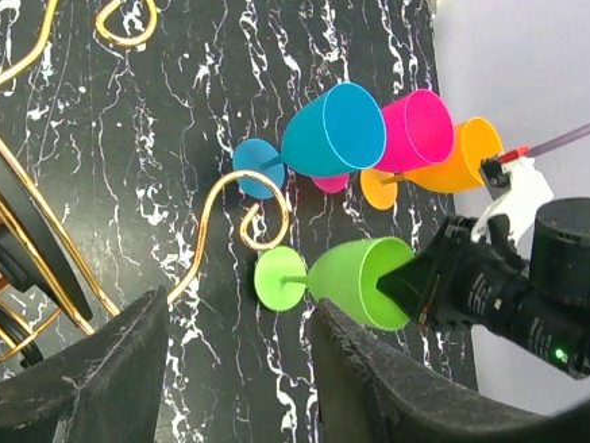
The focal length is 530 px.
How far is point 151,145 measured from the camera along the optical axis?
554 millimetres

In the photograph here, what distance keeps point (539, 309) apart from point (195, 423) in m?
0.343

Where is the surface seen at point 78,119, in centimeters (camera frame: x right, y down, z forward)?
(-21.4, -10.1, 50.8)

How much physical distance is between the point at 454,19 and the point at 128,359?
0.988m

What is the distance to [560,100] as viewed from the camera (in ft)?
2.640

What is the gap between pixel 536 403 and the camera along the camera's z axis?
802 mm

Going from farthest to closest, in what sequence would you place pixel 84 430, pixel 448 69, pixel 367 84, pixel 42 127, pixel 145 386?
pixel 448 69 → pixel 367 84 → pixel 42 127 → pixel 145 386 → pixel 84 430

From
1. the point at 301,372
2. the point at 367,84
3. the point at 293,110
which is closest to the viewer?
the point at 301,372

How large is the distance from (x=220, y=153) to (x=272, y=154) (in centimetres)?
7.2

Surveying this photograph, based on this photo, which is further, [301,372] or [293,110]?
[293,110]

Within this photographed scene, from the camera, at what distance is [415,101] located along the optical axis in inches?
23.45

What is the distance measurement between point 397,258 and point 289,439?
255 millimetres

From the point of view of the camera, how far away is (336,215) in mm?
709

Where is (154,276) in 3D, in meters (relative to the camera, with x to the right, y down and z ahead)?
(-0.144, 0.056, 0.530)

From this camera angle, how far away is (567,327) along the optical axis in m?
0.371

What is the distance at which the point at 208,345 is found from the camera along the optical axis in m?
0.556

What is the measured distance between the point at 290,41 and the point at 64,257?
0.564 meters

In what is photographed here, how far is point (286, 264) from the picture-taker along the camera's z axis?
622 millimetres

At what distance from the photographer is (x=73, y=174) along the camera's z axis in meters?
0.494

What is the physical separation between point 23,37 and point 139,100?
0.125 metres

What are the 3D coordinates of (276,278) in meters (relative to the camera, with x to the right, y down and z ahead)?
(-0.023, 0.066, 0.608)

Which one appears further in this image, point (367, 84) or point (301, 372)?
point (367, 84)

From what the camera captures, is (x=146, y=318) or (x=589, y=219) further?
(x=589, y=219)
